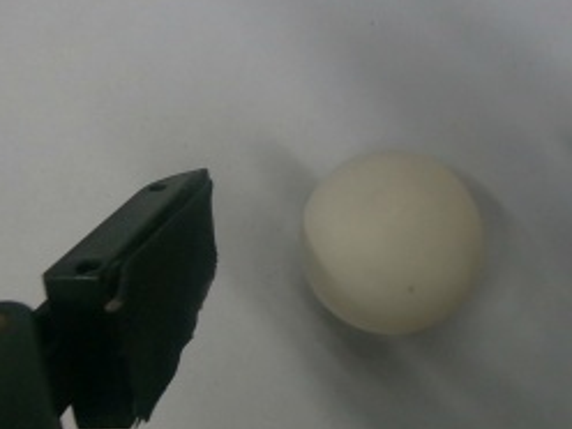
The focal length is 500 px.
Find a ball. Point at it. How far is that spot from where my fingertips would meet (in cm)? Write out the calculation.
Where the fingertips would meet: at (398, 201), depth: about 11.2 cm
Ball: at (393, 241), depth: about 9.5 cm
Forward = object depth - fingertip depth = 9.5 - 11.2 = -1.7 cm
Right of the fingertips: about -0.2 cm
Down from the fingertips: about 0.6 cm
Straight-line distance = sqrt(forward^2 + right^2 + down^2) = sqrt((-1.7)^2 + (-0.2)^2 + 0.6^2) = 1.8 cm
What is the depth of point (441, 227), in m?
0.10
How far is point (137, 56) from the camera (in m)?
0.14
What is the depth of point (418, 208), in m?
0.10
